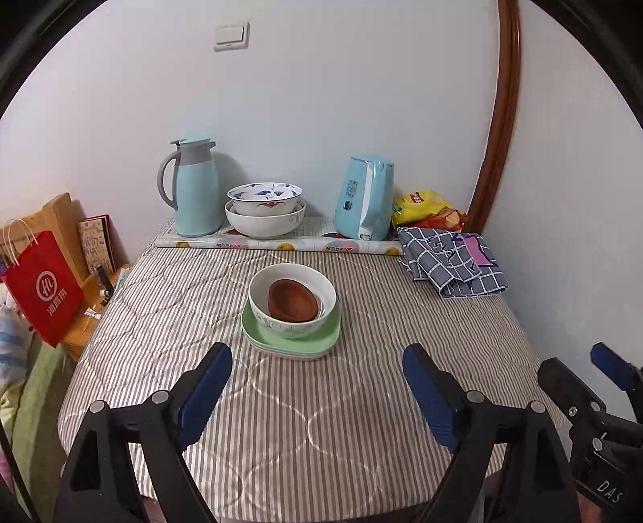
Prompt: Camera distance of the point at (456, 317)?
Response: That's 0.437 meters.

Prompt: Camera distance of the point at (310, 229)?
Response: That's 0.640 meters.

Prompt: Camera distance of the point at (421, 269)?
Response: That's 0.507 meters.

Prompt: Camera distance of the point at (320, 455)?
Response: That's 0.239 meters.

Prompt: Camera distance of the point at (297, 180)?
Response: That's 0.643 meters.

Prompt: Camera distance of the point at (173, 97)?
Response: That's 0.436 meters.

